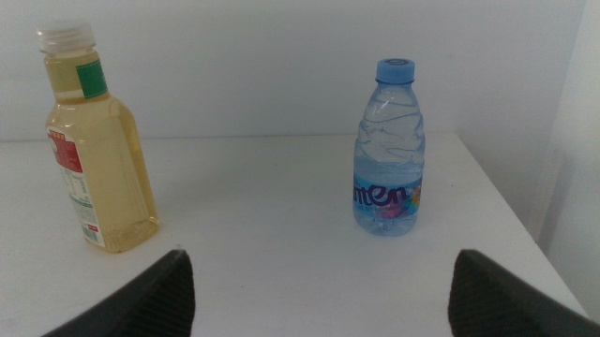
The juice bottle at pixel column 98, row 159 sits 299 mm from the gripper's fingertips.
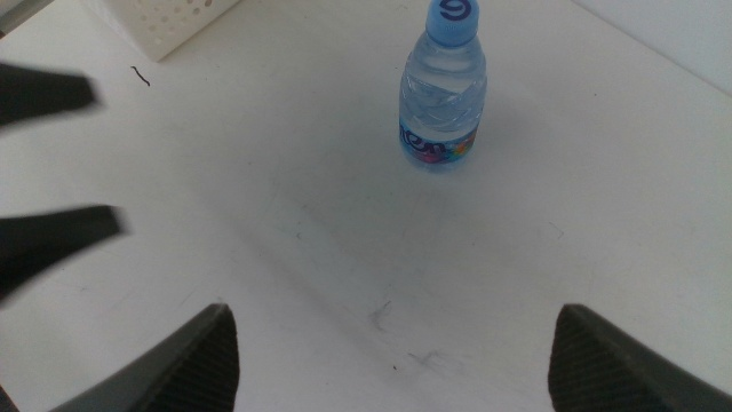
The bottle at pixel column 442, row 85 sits 249 mm from the gripper's fingertips.
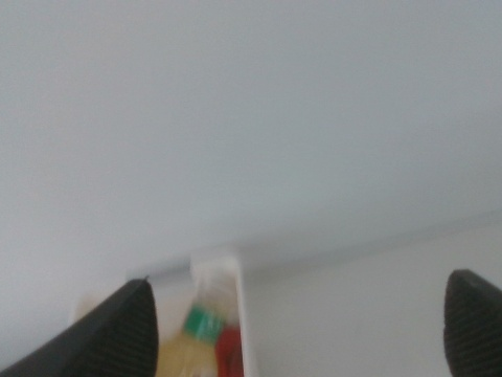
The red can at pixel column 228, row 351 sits 414 mm from the gripper's fingertips.
